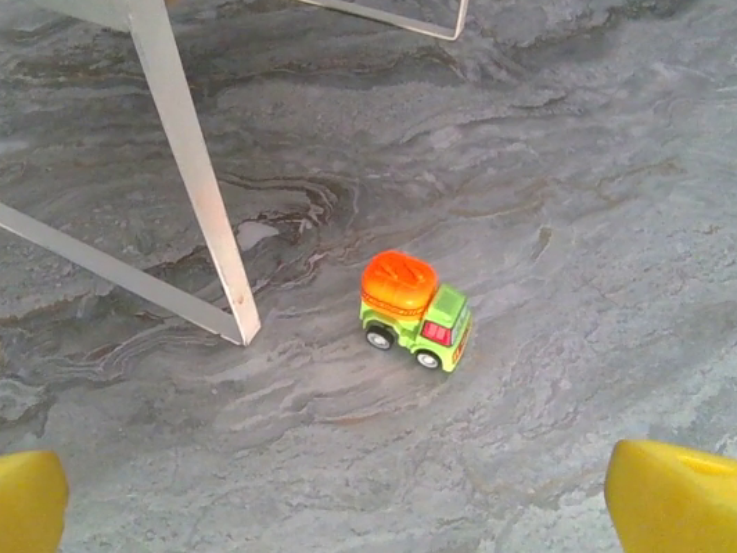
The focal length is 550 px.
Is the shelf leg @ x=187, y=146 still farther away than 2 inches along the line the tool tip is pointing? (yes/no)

yes

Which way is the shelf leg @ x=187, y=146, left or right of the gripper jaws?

left

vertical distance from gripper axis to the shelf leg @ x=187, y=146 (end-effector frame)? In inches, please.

up by 1.4

